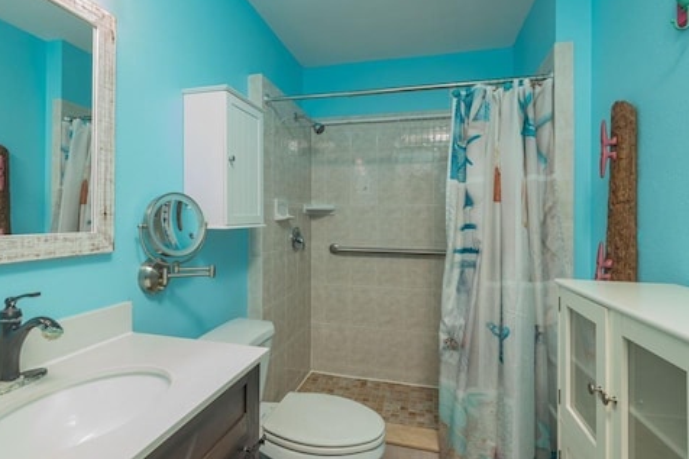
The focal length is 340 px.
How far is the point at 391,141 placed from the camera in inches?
99.6

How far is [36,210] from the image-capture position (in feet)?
2.69

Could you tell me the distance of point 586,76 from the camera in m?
1.49

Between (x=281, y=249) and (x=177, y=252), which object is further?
(x=281, y=249)

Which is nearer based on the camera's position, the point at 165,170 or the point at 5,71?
the point at 5,71

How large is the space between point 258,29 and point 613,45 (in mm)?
1709

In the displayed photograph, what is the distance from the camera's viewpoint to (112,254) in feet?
3.41

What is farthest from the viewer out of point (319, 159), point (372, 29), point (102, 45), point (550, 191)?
point (319, 159)

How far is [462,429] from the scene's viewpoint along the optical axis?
1.61m

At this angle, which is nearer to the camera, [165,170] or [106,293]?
[106,293]

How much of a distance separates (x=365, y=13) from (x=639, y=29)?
1307mm

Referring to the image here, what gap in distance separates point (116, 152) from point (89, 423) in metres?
0.74

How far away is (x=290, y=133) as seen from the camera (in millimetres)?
2237

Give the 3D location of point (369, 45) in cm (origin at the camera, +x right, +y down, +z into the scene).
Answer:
(17, -129, 232)

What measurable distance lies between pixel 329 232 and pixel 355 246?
234 mm

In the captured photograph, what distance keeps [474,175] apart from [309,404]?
1249 millimetres

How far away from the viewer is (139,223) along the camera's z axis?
1136mm

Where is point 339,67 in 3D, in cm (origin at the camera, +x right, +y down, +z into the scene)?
(-5, -129, 265)

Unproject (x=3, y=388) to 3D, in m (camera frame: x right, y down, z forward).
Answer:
(-0.73, 0.34, 0.72)

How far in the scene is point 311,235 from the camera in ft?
8.84

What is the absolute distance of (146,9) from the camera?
1.12 metres

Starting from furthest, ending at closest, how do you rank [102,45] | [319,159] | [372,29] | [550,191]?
1. [319,159]
2. [372,29]
3. [550,191]
4. [102,45]

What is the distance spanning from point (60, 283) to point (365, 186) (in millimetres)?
2000
